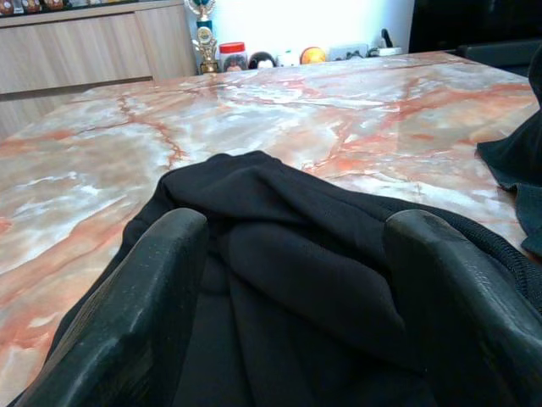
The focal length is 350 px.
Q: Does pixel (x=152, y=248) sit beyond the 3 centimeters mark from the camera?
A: Yes.
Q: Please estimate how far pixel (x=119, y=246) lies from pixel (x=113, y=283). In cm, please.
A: ~22.5 centimeters
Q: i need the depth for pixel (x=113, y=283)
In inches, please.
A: 2.5 inches from the camera.
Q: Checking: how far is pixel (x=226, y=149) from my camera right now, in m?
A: Approximately 0.412 meters.
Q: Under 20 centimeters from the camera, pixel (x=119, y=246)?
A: No.
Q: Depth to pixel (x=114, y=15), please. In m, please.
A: Close to 0.817 meters.
